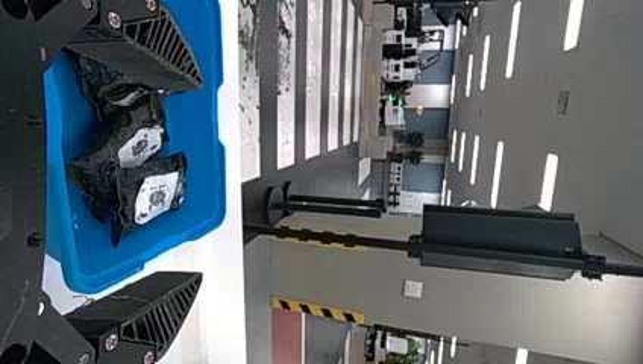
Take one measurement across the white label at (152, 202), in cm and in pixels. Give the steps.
Physical size ≈ 5.9 cm
Opposite edges: (146, 222), (163, 175)
Size in pixels = sqrt((163 - 146)^2 + (222 - 175)^2) = 50 px
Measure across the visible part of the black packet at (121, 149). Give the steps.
Physical size ≈ 13.2 cm
Opposite edges: (84, 195), (161, 103)
Size in pixels = sqrt((161 - 84)^2 + (195 - 103)^2) = 120 px
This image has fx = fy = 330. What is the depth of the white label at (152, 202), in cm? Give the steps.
Distance = focal length * physical size / size in pixels = 330 * 5.9 / 50 = 38.9 cm
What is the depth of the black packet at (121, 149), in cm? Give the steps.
Distance = focal length * physical size / size in pixels = 330 * 13.2 / 120 = 36.3 cm
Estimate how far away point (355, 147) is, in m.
6.43
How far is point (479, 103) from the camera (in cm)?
782.4
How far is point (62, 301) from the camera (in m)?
0.34
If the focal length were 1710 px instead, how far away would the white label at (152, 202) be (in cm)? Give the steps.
Distance = focal length * physical size / size in pixels = 1710 * 5.9 / 50 = 201.8 cm
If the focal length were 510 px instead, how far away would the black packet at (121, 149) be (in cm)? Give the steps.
Distance = focal length * physical size / size in pixels = 510 * 13.2 / 120 = 56.1 cm
